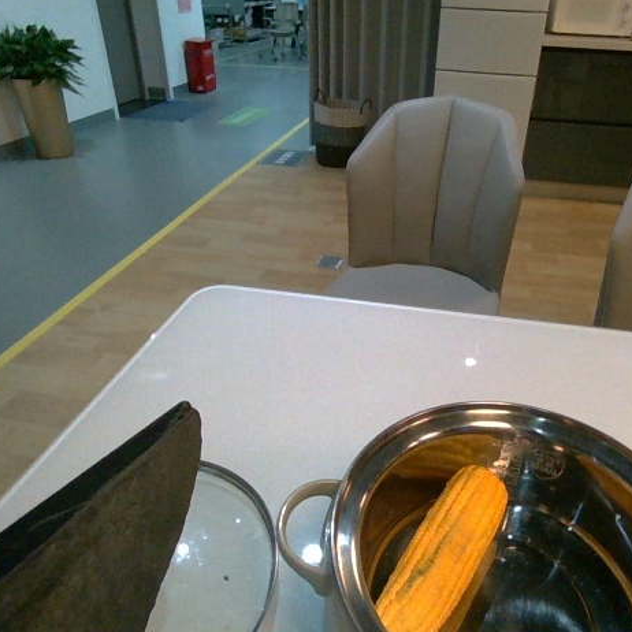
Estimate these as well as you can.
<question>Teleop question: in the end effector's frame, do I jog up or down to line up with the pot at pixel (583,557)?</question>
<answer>Down</answer>
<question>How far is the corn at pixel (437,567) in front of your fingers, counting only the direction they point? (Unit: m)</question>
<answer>Approx. 0.149 m</answer>
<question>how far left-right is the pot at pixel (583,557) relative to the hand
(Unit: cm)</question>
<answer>14.7 cm right</answer>
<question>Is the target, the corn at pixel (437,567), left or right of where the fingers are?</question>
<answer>Right</answer>
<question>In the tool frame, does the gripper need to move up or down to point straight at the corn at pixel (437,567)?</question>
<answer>Down</answer>
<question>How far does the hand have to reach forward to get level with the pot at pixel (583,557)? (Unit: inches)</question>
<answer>Approx. 7.1 in</answer>
